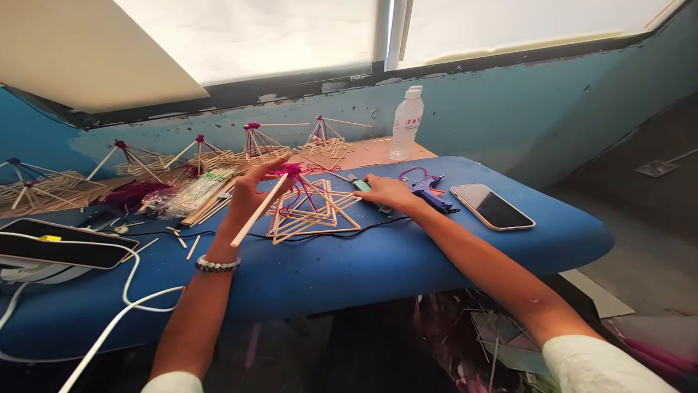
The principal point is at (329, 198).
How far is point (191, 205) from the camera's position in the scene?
429 mm

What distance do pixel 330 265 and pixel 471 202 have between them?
335mm

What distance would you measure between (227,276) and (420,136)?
988 millimetres

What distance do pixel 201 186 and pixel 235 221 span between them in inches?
12.13

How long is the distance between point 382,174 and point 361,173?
0.194 feet

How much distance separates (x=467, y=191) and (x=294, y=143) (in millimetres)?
647

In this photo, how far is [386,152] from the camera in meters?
0.594

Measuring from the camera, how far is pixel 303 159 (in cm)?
64.2

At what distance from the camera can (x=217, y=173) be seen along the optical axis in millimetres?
547

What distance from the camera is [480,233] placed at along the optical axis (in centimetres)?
31.9

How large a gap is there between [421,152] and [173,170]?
3.091 ft

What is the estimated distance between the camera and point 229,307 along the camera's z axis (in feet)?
1.016

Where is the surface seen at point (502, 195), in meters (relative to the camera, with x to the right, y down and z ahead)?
(0.377, -0.010, 0.377)

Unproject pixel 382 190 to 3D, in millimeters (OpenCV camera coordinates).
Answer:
(104, -19, 338)

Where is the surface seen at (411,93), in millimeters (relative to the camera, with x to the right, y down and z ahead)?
(192, -324, 406)

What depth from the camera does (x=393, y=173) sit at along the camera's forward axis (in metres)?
0.492

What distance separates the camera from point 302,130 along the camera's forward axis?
2.257 ft

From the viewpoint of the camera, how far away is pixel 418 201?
0.305 m
